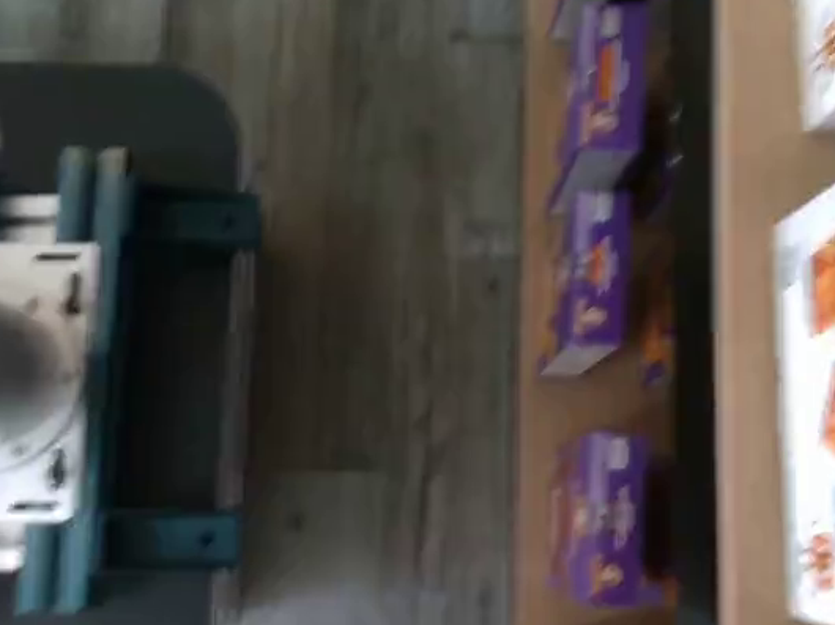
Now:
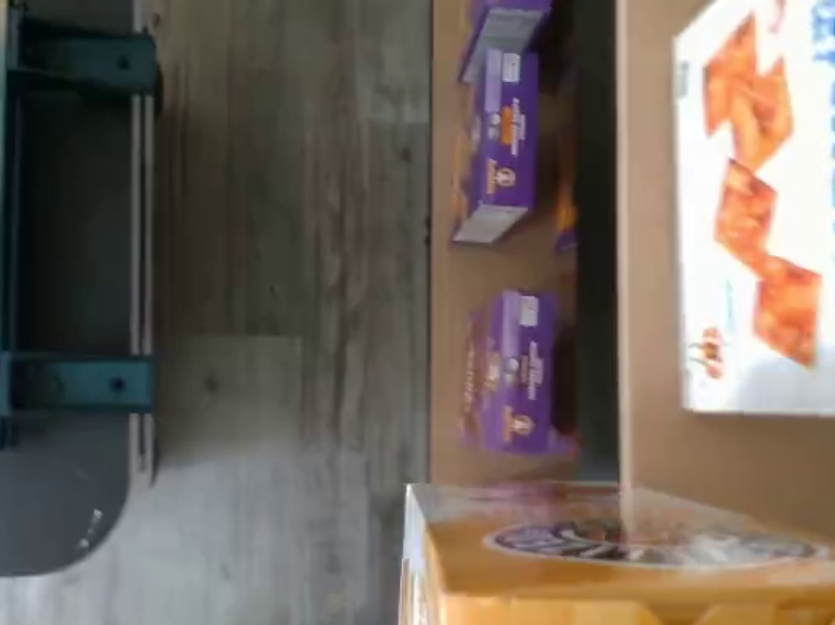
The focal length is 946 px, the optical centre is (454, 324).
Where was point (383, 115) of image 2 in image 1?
[471, 251]
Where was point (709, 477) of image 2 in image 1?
out of view
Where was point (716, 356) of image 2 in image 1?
[826, 566]
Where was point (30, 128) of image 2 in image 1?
[137, 279]
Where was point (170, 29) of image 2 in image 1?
[273, 172]
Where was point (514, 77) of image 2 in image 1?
[605, 216]
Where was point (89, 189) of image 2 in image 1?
[188, 337]
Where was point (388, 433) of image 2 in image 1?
[473, 574]
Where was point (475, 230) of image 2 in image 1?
[562, 365]
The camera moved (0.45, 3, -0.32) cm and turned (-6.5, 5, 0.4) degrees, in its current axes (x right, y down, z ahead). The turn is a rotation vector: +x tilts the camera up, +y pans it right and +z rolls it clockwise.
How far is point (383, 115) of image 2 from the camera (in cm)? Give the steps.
Same point in image 1: (471, 251)
Lens distortion: small
Without the rotation = (471, 251) rotated by (6.5, -5, -0.4) degrees = (387, 141)
Shift in y = 141 - 115 = 26 px
Pixels from centre = 141 - 324 = -183 px
Depth = (focal length * move down - pixels from centre * move ahead) / shift = (946 * 3 - (-183) * (-0.32)) / 26 = (2838 - 58.56) / 26 = 2779.44 / 26 = 106.9 cm
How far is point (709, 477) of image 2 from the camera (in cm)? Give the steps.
Same point in image 1: out of view, so can't triangulate
Depth ≈ 34.8 cm
